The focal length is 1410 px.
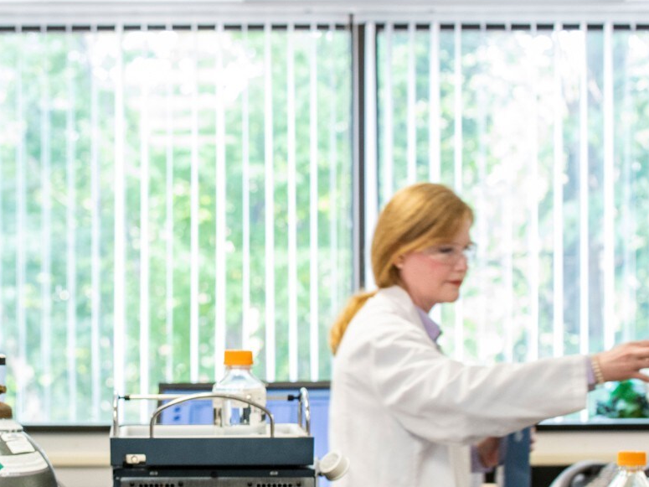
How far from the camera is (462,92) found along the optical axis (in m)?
5.62

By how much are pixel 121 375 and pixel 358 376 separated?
2825 millimetres

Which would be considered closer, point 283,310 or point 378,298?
point 378,298

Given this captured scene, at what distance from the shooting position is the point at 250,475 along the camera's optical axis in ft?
7.65

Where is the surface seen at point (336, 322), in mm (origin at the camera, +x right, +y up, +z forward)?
(22, -161, 2892)

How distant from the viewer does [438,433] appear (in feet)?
8.92

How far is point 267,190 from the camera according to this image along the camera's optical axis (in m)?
5.54

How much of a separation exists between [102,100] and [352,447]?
302 centimetres

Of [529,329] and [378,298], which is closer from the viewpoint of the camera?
[378,298]

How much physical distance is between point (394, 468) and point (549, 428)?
245 centimetres

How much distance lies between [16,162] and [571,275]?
7.22 ft

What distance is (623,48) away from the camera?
574 cm

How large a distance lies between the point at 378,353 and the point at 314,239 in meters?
2.82

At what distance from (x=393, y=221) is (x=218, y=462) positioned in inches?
30.1

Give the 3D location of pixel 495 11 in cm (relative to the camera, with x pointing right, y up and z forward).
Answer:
(65, 90, 565)

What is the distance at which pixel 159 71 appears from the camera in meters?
5.54

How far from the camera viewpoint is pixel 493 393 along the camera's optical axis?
2645 millimetres

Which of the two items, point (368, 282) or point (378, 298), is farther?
point (368, 282)

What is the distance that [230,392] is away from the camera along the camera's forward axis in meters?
2.46

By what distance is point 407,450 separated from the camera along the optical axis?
9.08 ft

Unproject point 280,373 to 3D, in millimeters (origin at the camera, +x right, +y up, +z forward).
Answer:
(-173, -503, 5478)
